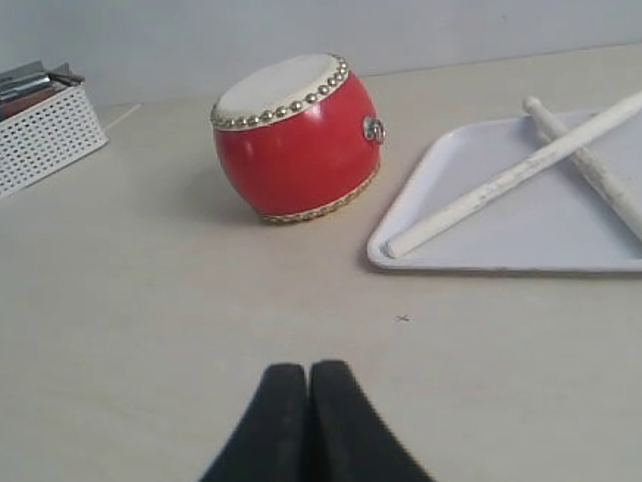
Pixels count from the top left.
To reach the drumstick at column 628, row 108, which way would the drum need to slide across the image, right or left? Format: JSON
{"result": "right"}

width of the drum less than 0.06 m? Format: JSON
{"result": false}

